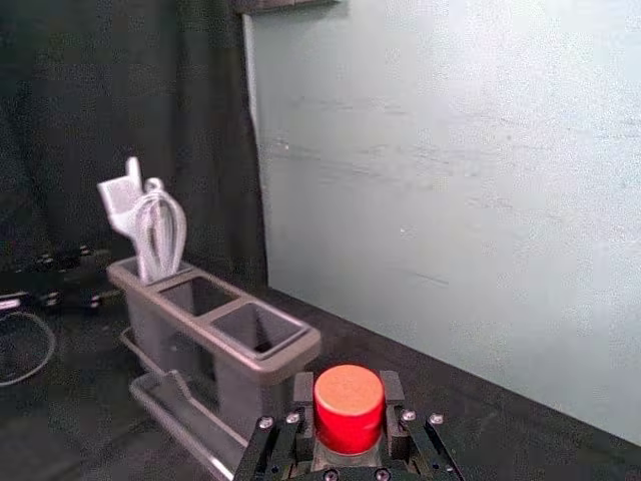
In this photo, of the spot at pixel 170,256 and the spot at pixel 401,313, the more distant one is the spot at pixel 401,313.
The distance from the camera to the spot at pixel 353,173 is 34.1 inches.
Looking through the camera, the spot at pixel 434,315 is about 33.5 inches away.
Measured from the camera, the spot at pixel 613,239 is 23.7 inches away.
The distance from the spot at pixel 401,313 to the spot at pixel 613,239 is 17.1 inches.
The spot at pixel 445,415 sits 16.8 inches from the camera.
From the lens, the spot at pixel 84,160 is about 33.1 inches away.
